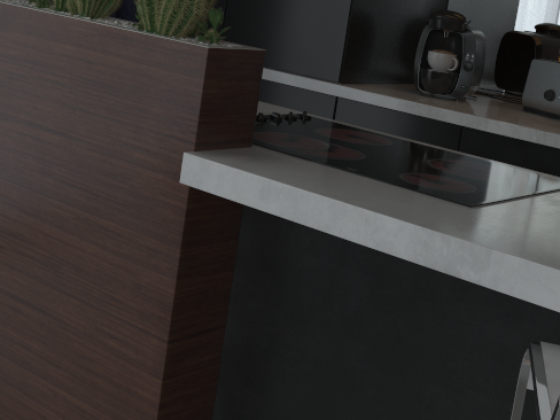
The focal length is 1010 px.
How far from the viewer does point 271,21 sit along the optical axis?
3716 millimetres

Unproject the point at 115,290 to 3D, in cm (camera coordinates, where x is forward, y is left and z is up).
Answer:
(213, 34, -17)

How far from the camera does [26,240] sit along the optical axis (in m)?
2.29

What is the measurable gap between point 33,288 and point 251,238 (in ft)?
1.76

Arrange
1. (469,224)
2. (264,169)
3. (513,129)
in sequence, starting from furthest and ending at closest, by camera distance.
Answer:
(513,129), (264,169), (469,224)

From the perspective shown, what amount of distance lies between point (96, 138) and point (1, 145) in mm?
328

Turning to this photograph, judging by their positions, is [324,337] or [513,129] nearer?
[324,337]

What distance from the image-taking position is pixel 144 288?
6.80ft

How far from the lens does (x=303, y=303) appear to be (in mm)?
2052

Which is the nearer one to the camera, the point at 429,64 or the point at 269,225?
the point at 269,225

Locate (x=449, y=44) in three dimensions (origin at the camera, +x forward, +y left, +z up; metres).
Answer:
(3.61, -0.61, 0.59)

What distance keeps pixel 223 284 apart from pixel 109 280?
0.24 metres

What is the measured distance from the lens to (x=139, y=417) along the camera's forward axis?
2.11 meters

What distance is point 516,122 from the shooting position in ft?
10.6

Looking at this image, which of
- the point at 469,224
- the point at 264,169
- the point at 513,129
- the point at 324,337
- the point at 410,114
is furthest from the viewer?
the point at 410,114

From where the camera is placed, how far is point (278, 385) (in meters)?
2.11

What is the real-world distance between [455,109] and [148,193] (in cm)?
155

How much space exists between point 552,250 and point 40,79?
1186mm

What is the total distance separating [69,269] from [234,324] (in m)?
0.38

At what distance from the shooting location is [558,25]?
375 cm

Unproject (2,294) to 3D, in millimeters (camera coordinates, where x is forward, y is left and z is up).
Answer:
(2363, 643, -194)

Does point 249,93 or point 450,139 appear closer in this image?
point 249,93

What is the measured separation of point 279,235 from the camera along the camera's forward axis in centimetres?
207
